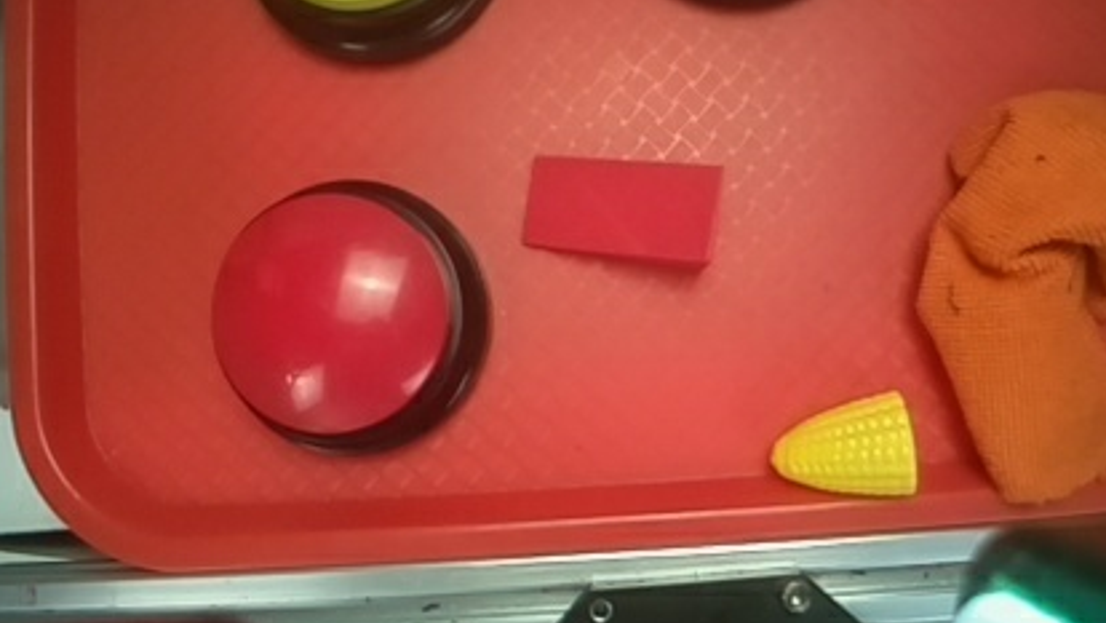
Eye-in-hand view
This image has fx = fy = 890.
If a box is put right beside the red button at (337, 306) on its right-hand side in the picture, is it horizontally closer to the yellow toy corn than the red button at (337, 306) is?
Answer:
yes
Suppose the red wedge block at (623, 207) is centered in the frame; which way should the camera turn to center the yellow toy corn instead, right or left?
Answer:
right
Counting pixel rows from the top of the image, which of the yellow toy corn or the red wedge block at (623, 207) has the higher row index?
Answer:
the yellow toy corn
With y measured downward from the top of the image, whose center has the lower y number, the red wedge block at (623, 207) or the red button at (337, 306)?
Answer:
the red wedge block
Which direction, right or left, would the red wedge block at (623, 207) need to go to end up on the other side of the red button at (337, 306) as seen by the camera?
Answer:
left
